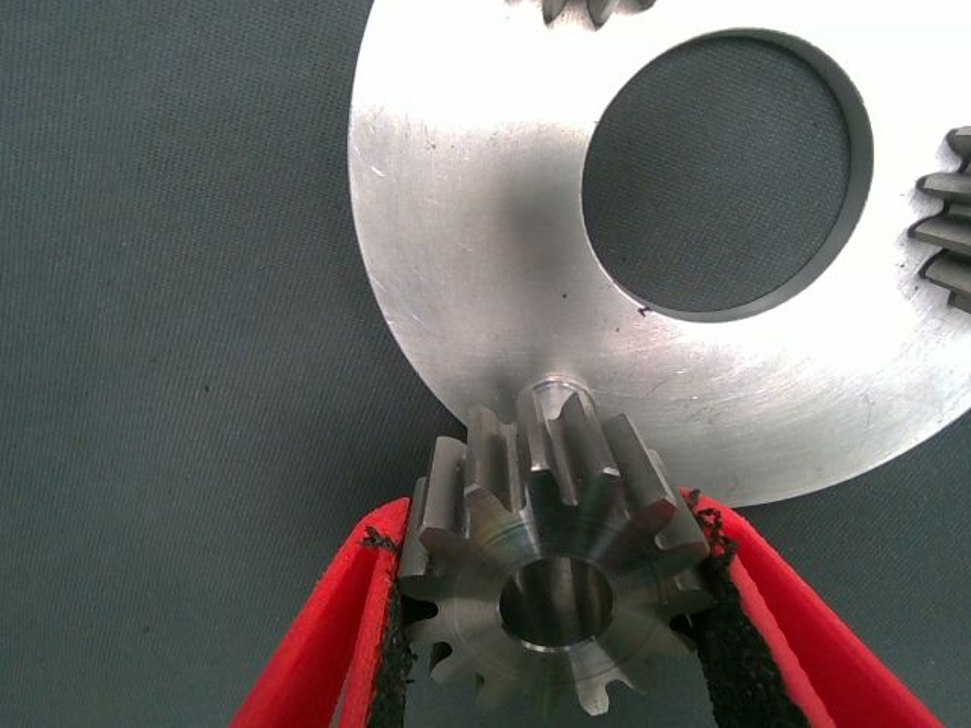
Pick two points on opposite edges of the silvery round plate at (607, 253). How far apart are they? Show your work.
Actual size: about 10.6 cm
Edge pixels: (363, 253), (936, 253)
Size in the image = 936 - 363 = 573 px
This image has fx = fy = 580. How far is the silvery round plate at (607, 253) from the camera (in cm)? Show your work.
Depth = focal length * actual size / size in the image = 580 * 10.6 / 573 = 10.7 cm
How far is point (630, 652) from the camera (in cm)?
8.1
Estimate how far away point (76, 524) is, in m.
0.149
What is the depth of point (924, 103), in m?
0.097
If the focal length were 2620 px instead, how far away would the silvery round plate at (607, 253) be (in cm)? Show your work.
Depth = focal length * actual size / size in the image = 2620 * 10.6 / 573 = 48.5 cm
